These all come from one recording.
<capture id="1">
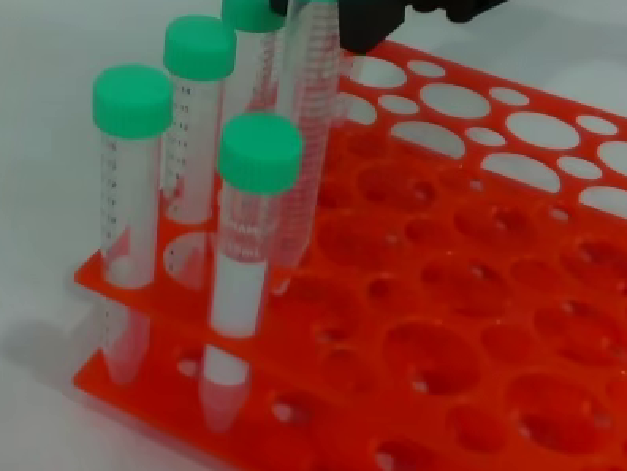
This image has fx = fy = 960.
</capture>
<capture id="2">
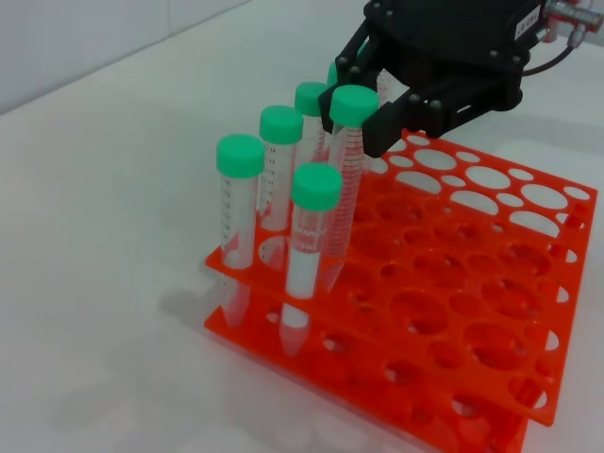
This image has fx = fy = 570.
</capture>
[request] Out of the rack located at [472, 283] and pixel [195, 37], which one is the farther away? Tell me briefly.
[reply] Pixel [195, 37] is more distant.
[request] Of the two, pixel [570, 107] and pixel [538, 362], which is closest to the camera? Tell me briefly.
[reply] pixel [538, 362]
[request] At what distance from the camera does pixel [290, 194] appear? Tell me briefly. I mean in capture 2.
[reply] Roughly 295 millimetres.
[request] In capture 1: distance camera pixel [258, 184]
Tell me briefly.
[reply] Around 233 millimetres.
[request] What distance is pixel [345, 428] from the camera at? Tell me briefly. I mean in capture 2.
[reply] Close to 274 millimetres.
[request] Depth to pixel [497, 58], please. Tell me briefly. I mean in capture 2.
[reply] 258 millimetres, roughly.
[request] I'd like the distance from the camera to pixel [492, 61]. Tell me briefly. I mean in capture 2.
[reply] Pixel [492, 61] sits about 257 millimetres away.
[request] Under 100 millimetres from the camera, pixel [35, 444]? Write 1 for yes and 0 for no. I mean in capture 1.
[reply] 0
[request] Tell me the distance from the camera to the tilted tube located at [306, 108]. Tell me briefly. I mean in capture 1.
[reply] It's roughly 276 millimetres from the lens.
